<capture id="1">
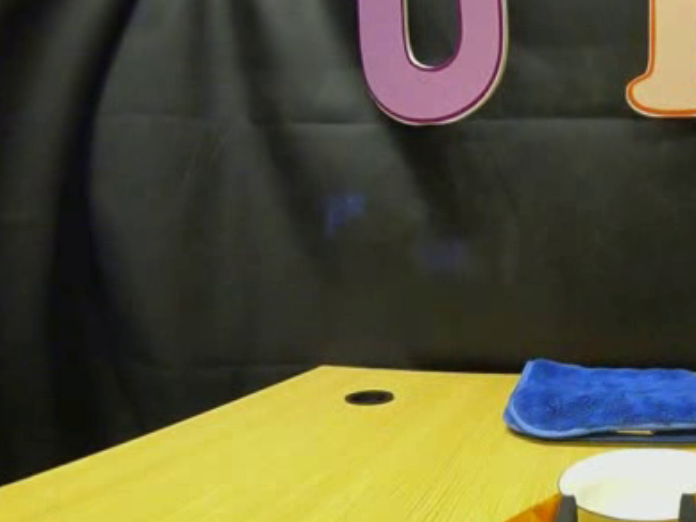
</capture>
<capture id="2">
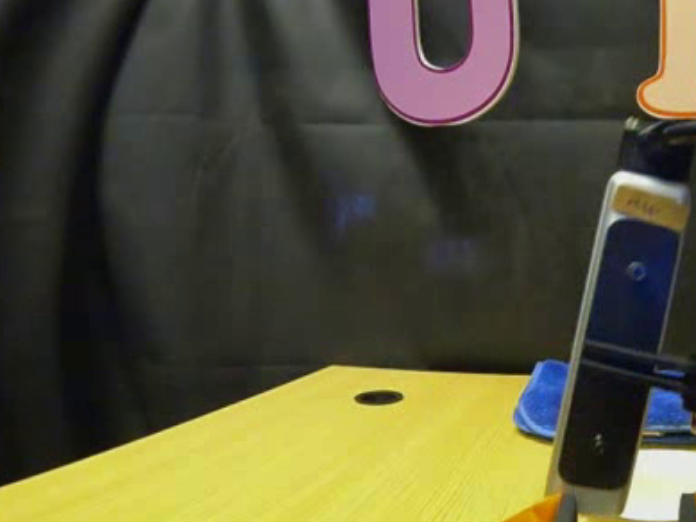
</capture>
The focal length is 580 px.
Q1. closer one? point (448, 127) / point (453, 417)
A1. point (453, 417)

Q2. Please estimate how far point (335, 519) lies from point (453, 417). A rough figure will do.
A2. about 228 millimeters

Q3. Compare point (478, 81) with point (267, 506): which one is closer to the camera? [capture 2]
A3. point (267, 506)

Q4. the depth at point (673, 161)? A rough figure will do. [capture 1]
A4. about 524 millimeters

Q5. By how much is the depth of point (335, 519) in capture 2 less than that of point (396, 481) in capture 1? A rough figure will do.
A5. 55 millimeters

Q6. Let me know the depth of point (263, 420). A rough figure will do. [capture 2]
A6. about 548 millimeters

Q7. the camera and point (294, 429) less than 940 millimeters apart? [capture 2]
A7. yep

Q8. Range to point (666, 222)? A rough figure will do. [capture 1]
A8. about 542 millimeters

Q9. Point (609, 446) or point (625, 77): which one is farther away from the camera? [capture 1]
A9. point (625, 77)

